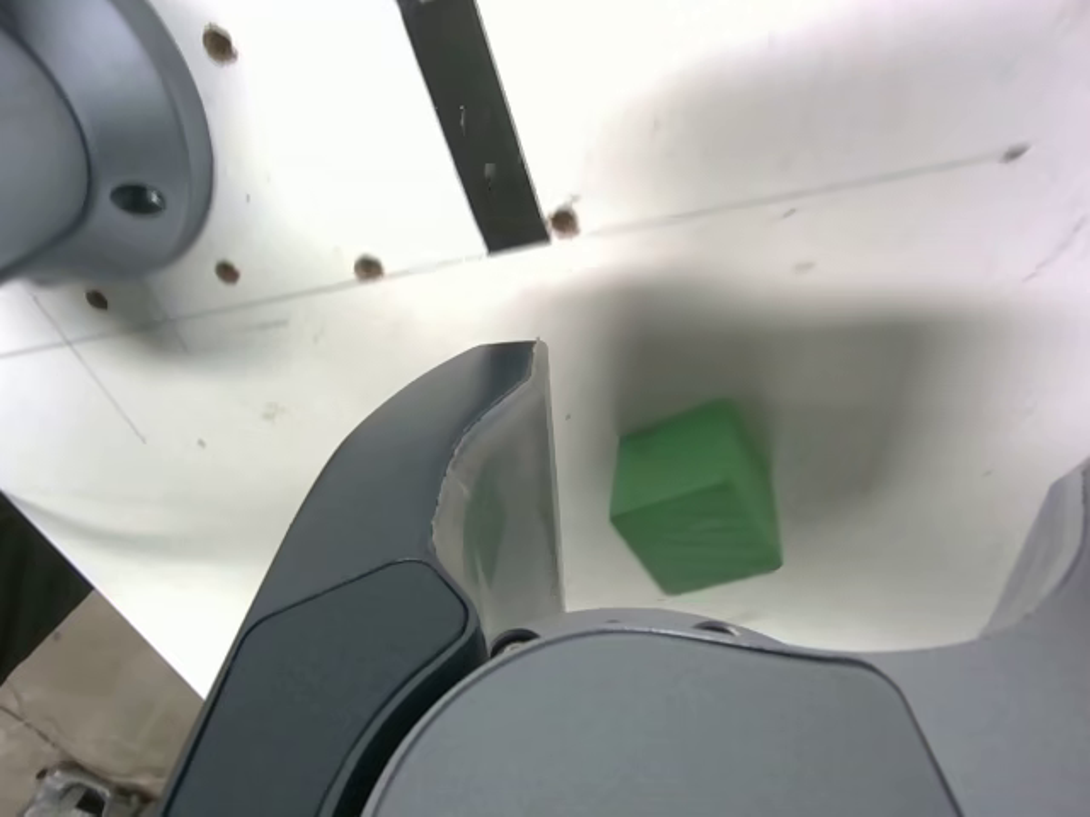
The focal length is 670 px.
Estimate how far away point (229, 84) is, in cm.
18.3
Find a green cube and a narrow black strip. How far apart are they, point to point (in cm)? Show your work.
Green cube: at (694, 506), depth ≈ 19.1 cm
Narrow black strip: at (445, 29), depth ≈ 16.5 cm
Gap in the image plane ≈ 14.0 cm
Depth gap = 19.1 - 16.5 = 2.6 cm
Total distance = sqrt(gap in the image plane^2 + depth gap^2) = sqrt(14.0^2 + 2.6^2) = 14.2 cm
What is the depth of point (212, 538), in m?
0.312
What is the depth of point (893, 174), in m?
0.166
